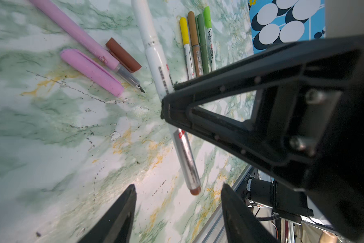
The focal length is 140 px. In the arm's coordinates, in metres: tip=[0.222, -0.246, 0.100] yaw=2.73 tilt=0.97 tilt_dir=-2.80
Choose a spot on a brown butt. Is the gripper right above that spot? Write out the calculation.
Brown butt: pixel (195, 191)
Going straight down, the gripper lands at: (119, 168)
Error right in the picture ≈ 0.017 m
Error up in the picture ≈ -0.004 m
Picture right, in the arm's axes = (cos(yaw), sin(yaw)) = (cos(2.73), sin(2.73)) = (-0.916, 0.400)
Picture up, in the arm's axes = (-sin(yaw), cos(yaw)) = (-0.400, -0.916)
Move = error right × picture right + error up × picture up = 0.017 × (-0.916, 0.400) + (-0.004) × (-0.400, -0.916) = (-0.014, 0.010) m
Goal = tip + move = (0.222, -0.246) + (-0.014, 0.010) = (0.208, -0.236) m
Distance to move = √((-0.014)² + 0.010²) = 0.017 m
Lined up (within 0.02 m)? 0.017 < 0.02, so yes
